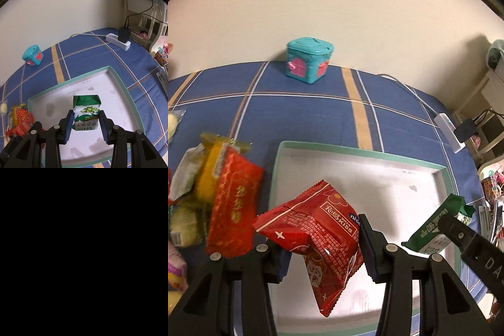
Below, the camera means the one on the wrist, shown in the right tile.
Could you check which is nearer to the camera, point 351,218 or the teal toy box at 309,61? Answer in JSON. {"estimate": "point 351,218"}
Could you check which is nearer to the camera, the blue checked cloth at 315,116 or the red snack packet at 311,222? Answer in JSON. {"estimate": "red snack packet"}
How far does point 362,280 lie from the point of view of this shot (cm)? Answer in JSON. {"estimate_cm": 15.8}
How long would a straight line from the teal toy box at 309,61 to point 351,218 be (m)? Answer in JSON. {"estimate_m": 0.283}
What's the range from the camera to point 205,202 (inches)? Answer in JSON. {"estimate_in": 4.9}
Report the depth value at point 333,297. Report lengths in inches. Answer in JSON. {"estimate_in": 2.8}
